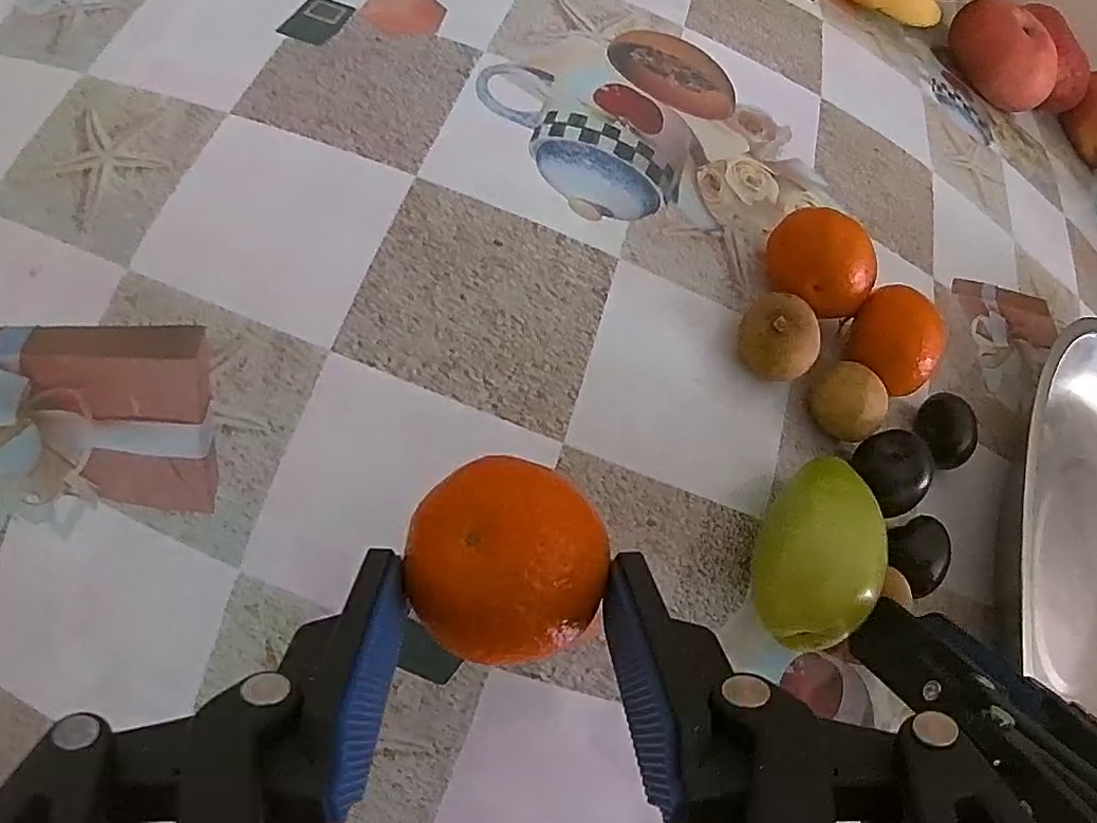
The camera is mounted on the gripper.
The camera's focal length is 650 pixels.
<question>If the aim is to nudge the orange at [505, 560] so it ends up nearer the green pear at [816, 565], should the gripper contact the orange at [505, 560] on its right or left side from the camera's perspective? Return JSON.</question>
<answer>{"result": "left"}</answer>
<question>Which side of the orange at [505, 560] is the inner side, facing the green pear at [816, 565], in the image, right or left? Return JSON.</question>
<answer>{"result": "right"}</answer>
